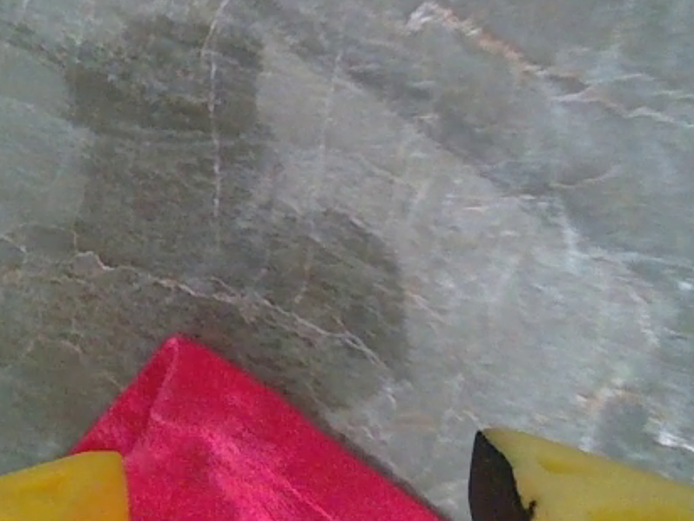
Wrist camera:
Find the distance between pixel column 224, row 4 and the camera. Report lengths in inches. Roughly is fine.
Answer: 4 in.
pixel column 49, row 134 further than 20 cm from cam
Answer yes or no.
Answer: No.
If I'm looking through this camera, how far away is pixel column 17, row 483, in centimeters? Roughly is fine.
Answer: 8 cm.
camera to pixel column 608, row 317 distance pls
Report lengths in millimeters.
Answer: 130 mm.
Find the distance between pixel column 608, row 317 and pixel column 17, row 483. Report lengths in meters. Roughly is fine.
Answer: 0.10 m.
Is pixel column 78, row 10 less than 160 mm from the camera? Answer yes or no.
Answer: Yes.
